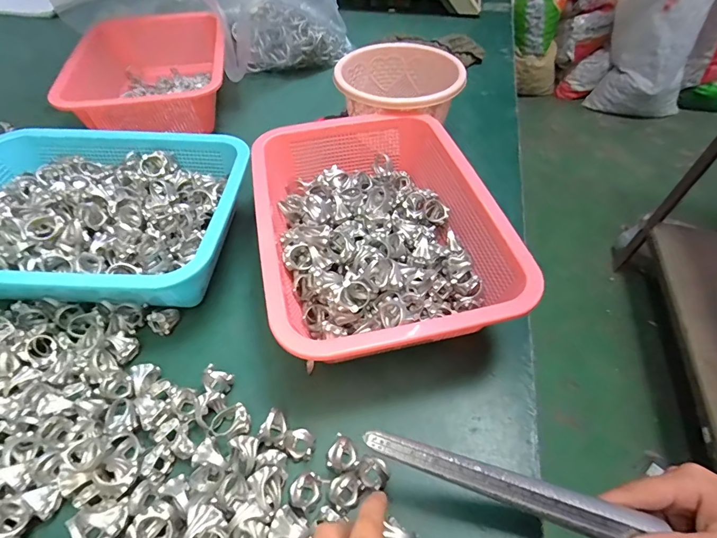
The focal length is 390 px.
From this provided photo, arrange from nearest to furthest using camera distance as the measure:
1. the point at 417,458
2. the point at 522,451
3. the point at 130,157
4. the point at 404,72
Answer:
the point at 417,458, the point at 522,451, the point at 130,157, the point at 404,72

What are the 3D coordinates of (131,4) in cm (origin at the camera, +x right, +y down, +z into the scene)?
(-43.5, -50.7, 75.3)

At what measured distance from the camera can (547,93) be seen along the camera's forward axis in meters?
1.998

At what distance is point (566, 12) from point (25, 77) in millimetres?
1997

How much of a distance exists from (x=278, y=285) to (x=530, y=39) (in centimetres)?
207.6

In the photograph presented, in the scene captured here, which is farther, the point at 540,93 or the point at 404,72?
the point at 540,93

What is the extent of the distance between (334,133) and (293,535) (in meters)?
0.359

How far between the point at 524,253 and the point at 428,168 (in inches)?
6.20

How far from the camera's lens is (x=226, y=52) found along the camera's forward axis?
53.6 centimetres

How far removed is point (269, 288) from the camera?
27.5 cm

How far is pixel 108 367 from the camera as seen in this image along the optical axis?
0.309 meters

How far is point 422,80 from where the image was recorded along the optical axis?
0.517 m

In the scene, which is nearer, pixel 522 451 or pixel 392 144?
pixel 522 451

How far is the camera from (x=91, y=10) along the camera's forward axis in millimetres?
712

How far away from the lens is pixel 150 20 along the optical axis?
59.7cm

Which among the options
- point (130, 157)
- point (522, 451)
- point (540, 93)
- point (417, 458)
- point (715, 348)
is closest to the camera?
point (417, 458)

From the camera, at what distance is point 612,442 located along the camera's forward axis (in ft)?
3.263

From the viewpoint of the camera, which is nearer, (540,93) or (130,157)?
(130,157)

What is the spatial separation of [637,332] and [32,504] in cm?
143.9

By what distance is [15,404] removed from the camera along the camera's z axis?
11.09 inches

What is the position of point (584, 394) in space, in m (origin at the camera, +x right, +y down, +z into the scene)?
(0.618, 0.342, 1.073)

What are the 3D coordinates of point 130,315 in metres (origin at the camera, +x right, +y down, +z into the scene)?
(-0.195, 0.040, 0.337)

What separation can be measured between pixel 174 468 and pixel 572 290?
134.5 cm
